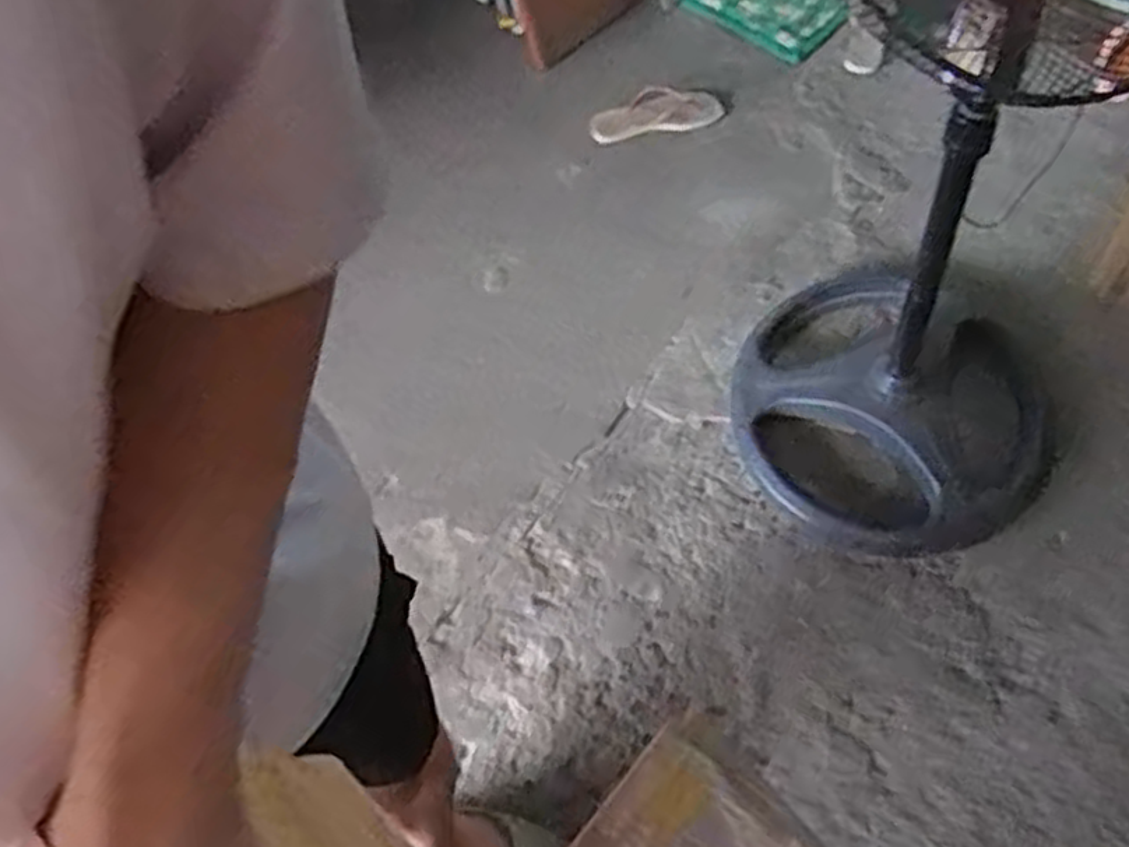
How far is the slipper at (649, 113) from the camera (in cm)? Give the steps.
Opposite edges: (589, 124), (725, 102)
True size across the line of sight: about 26.6 cm
Apparent size = sqrt((725 - 589)^2 + (124 - 102)^2) = 138 px
Focal length: about 970 px
Depth = focal length * true size / apparent size = 970 * 26.6 / 138 = 187.0 cm
